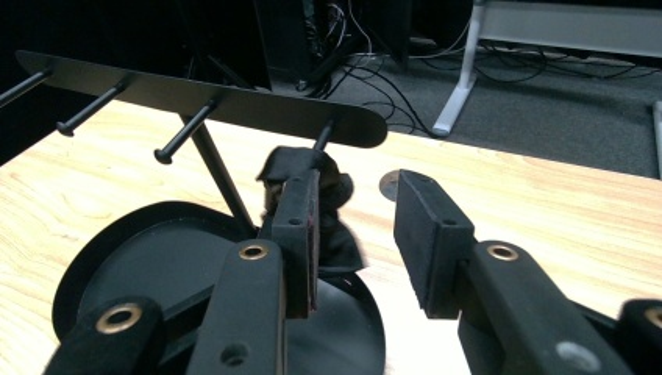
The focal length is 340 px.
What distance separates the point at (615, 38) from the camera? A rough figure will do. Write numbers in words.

One hundred eighteen centimetres

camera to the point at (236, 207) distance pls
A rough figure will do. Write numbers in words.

Twenty-six centimetres

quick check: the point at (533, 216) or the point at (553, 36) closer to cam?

The point at (533, 216)

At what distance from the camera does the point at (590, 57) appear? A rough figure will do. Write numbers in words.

One hundred fifty-five centimetres

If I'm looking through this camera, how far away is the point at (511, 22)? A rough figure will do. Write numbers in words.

One hundred twenty-nine centimetres

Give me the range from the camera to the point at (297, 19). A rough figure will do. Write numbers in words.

One hundred thirty-nine centimetres

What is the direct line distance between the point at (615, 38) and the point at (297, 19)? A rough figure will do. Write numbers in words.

One hundred seventeen centimetres

